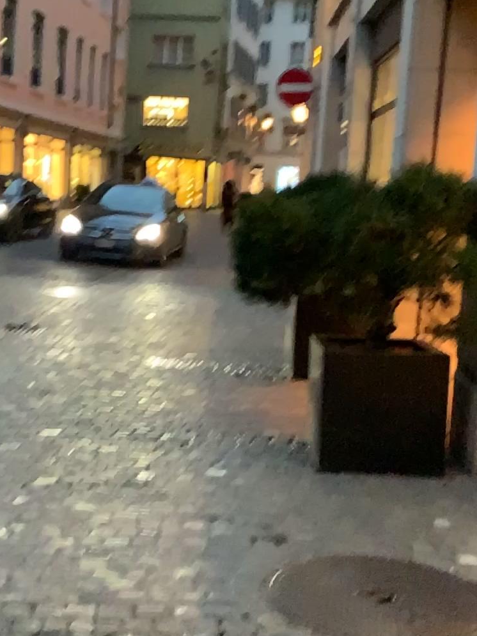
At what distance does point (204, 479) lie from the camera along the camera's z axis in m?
4.76

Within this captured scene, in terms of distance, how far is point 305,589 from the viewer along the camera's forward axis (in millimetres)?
3436

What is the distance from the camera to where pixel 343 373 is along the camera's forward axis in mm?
4828

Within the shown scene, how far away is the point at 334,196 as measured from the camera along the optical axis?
482cm

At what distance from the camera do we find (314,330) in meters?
4.86

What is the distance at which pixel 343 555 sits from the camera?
150 inches

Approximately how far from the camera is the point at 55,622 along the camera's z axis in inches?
121
